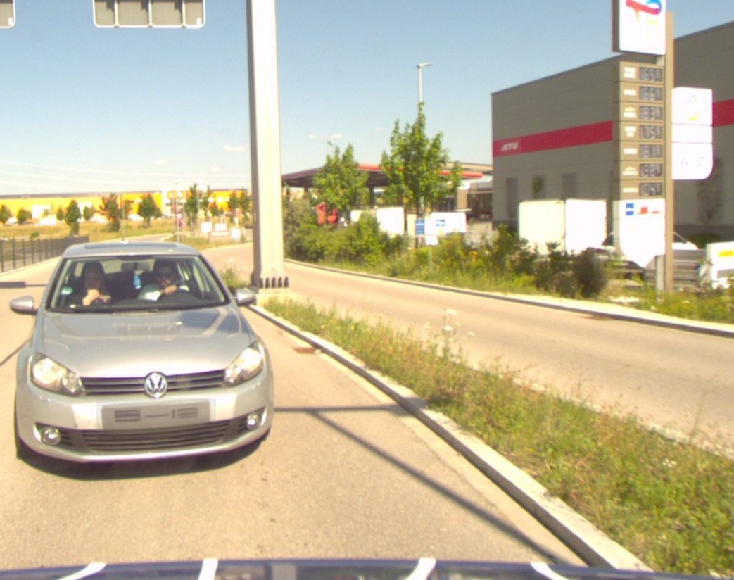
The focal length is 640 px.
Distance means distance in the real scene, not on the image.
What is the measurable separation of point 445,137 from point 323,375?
15138 mm

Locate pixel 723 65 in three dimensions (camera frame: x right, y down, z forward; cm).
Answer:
(1374, -920, 2962)

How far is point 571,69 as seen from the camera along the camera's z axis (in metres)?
36.8

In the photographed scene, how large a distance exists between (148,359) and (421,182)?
60.8ft

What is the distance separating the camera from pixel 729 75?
96.7ft

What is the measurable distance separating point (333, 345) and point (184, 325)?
3880 mm

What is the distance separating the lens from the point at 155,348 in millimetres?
4209

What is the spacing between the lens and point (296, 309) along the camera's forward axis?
12.5 metres

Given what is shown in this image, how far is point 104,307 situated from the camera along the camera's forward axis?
5.44m

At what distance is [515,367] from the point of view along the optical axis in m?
8.25

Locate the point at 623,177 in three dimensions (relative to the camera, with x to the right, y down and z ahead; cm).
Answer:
(461, -218, 1362)

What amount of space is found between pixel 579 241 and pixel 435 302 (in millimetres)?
10127

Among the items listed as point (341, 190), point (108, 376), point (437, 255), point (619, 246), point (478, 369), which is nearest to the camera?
point (108, 376)

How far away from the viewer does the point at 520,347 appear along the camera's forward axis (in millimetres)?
9710

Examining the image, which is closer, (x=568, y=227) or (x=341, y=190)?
(x=568, y=227)

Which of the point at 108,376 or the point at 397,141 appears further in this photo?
the point at 397,141

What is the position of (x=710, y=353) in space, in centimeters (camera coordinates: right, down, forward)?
(414, 76, 958)

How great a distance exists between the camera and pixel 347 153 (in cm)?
2895

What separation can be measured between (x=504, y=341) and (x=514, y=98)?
34.3 metres

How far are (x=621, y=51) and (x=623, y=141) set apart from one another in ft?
5.57

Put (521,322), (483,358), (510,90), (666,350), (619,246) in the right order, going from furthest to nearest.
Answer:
(510,90) → (619,246) → (521,322) → (666,350) → (483,358)

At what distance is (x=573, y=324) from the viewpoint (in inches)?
465

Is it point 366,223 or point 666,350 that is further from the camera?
point 366,223
